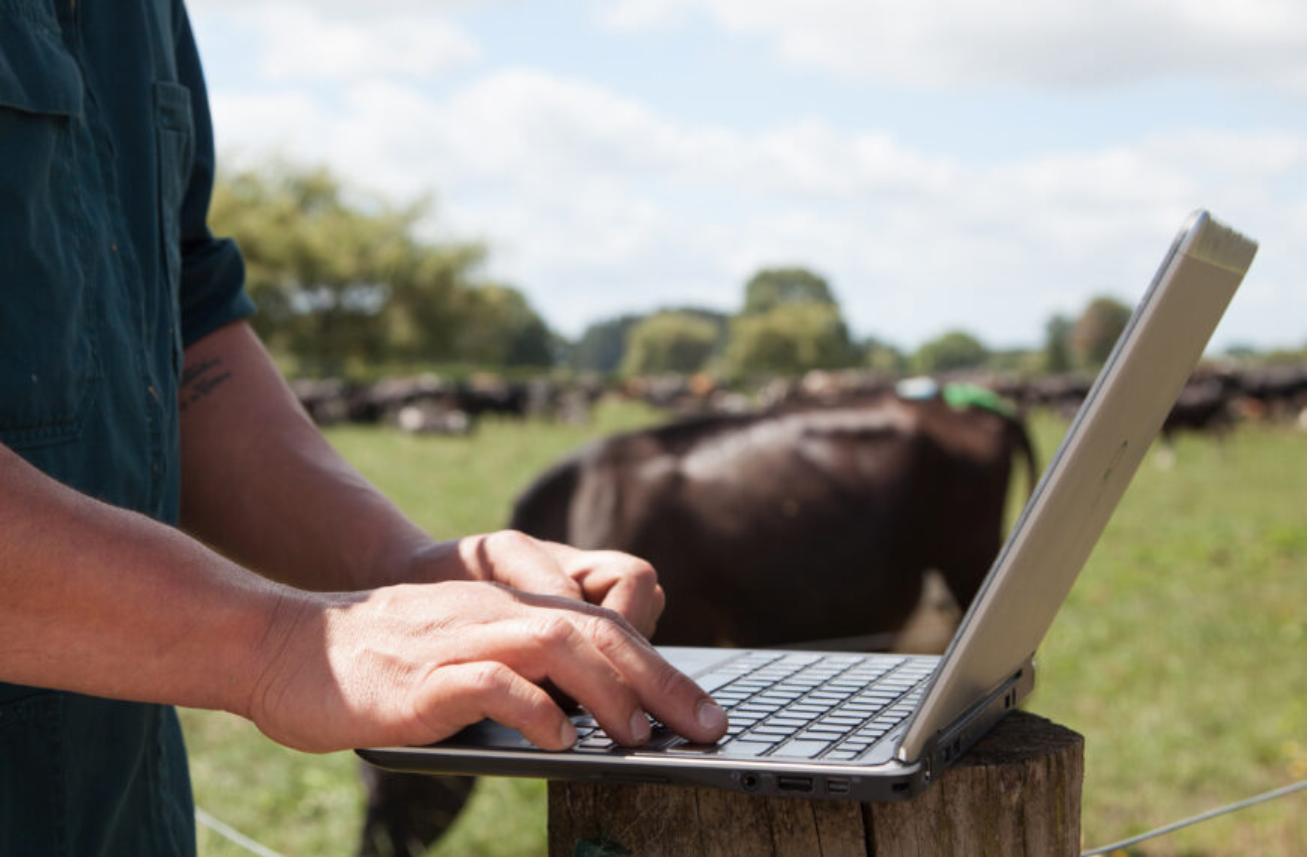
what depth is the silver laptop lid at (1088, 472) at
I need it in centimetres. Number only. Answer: 68.1
